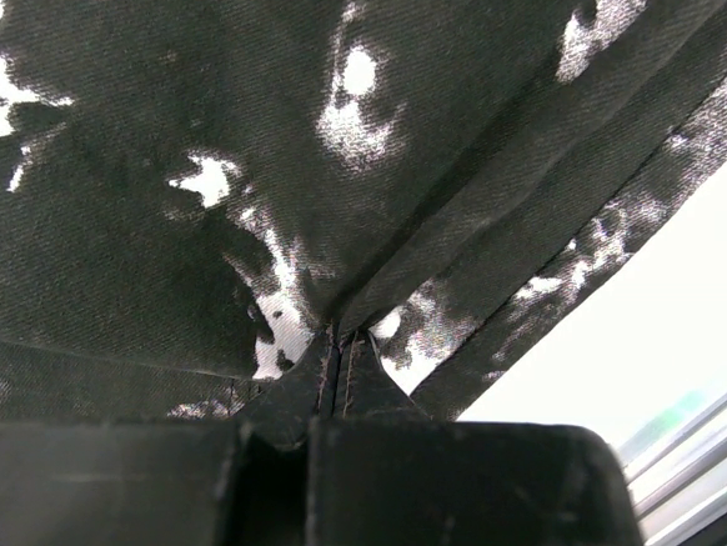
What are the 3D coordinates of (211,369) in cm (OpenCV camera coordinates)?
(-4.8, 3.1, 15.6)

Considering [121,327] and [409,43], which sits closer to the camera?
[409,43]

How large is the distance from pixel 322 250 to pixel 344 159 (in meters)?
0.027

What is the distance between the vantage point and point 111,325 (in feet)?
0.481

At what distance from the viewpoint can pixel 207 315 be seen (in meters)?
0.151

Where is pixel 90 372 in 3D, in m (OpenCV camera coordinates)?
(-0.095, 0.035, 0.168)

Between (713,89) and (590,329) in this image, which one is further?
(590,329)

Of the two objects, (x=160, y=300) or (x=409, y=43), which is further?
(x=160, y=300)

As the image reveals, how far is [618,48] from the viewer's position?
12.0 centimetres

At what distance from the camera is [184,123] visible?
0.416ft

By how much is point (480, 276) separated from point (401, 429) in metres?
0.118

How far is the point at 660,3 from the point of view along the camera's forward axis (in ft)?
0.370

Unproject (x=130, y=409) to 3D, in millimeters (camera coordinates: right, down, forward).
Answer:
(-80, 47, 166)

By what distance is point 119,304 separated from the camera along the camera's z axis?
5.71 inches

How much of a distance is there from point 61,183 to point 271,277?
62 mm

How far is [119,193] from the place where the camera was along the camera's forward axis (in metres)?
0.135

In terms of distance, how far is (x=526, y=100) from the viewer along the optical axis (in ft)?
0.423

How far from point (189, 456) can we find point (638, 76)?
136mm

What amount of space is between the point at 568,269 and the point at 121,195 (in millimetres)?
129

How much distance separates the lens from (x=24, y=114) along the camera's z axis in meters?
0.129

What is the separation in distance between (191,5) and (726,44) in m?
0.129
